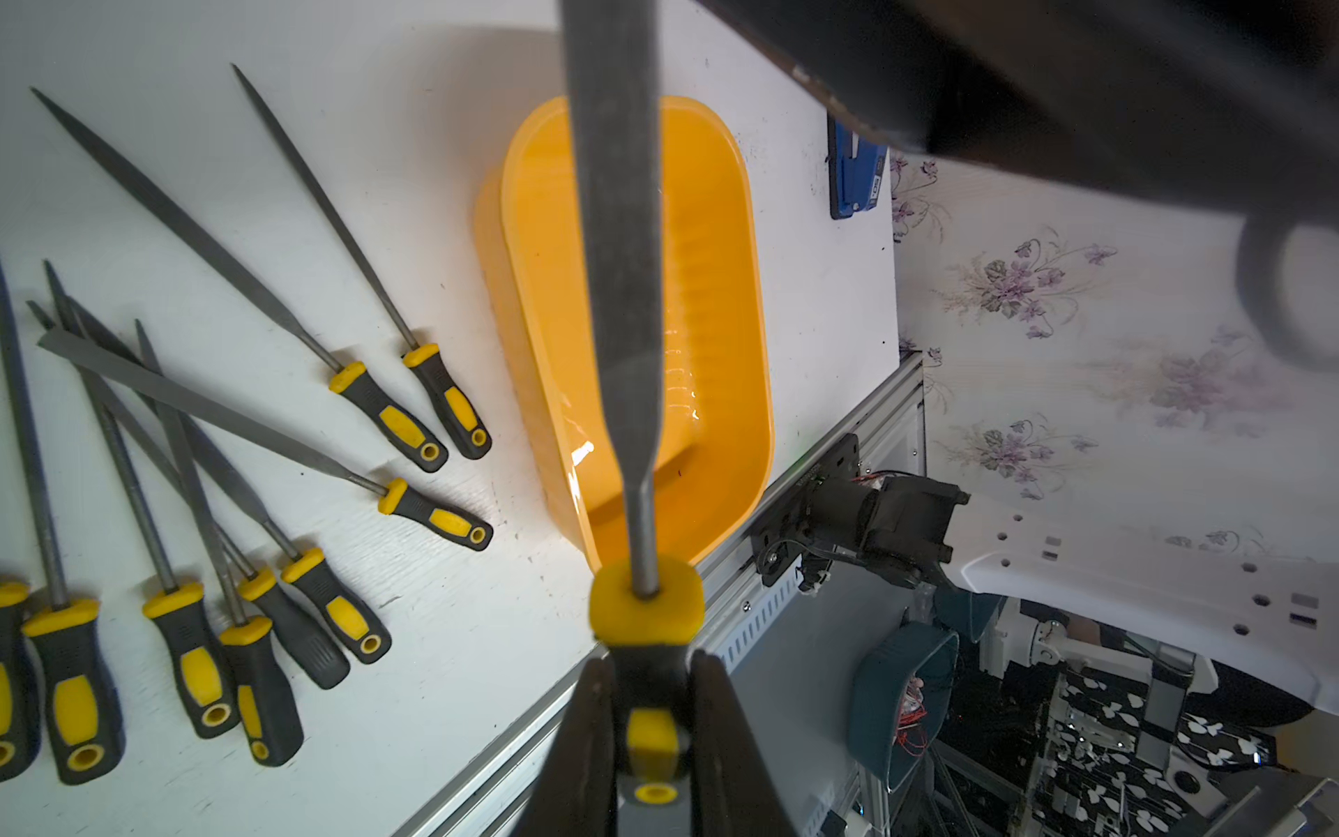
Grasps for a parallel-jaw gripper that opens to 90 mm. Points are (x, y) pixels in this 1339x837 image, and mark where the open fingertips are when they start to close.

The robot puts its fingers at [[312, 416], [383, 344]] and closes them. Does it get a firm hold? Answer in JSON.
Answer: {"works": true}

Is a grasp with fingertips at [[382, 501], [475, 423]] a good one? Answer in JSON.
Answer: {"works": false, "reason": "blocked"}

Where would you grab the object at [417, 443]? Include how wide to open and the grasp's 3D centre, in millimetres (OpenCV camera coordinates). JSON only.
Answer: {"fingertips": [[330, 414], [377, 354]], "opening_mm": 32, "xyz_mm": [-142, -12, 217]}

